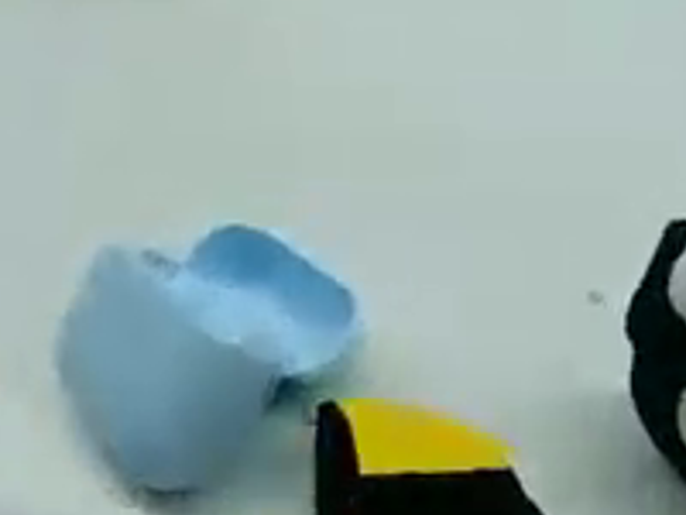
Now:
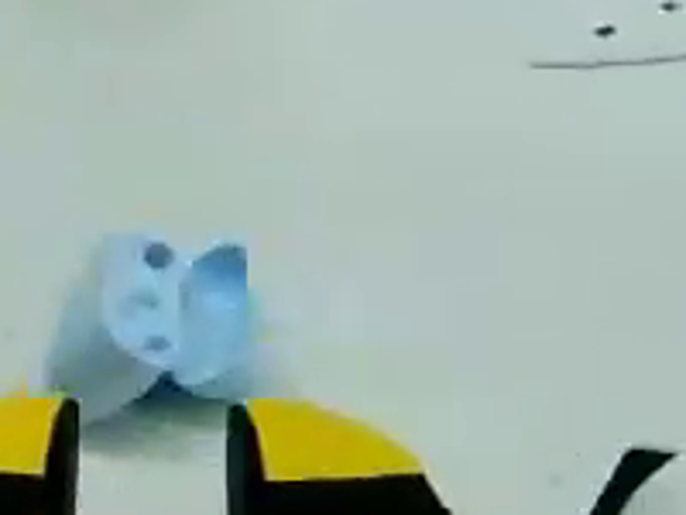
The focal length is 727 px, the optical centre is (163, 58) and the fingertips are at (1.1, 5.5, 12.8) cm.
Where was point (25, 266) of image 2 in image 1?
[35, 181]
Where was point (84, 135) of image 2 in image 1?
[87, 52]
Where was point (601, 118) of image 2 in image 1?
[604, 7]
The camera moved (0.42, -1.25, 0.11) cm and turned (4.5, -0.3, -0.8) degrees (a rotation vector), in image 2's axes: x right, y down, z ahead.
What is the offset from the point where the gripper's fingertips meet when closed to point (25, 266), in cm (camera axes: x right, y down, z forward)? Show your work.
In image 1: (35, 181)
Lens distortion: too large to triangulate
Depth by eye ≈ 25.1 cm
Right of the camera ≈ -5.0 cm
Down from the camera ≈ 7.5 cm
Offset = (right, down, depth) - fingertips = (-5.0, 7.5, 25.1) - (1.1, 5.5, 12.8) = (-6.1, 2.0, 12.3) cm
Between the fingers? no
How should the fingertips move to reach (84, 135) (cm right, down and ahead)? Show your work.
In image 1: (87, 52)
Lens distortion: small
With the camera's turn undone = (87, 52) rotated by (-4.5, 0.3, 0.8) degrees = (90, 108)
Shift in y = 108 - 135 = -27 px
Pixels from centre = 108 - 58 = 50 px
Depth = (focal length * move down - pixels from centre * move ahead) / shift = (727 * (-1.25) - 50 * 0.11) / (-27) = (-908.75 - 5.5) / (-27) = -914.25 / (-27) = 33.9 cm
Right of the camera = (x - centre x) * depth / focal length = (84 - 163) * 33.9 / 727 = -3.7 cm
Down from the camera = (y - centre y) * depth / focal length = (135 - 58) * 33.9 / 727 = 3.6 cm
Offset = (right, down, depth) - fingertips = (-3.7, 3.6, 33.9) - (1.1, 5.5, 12.8) = (-4.8, -1.9, 21.1) cm
Between the fingers? no
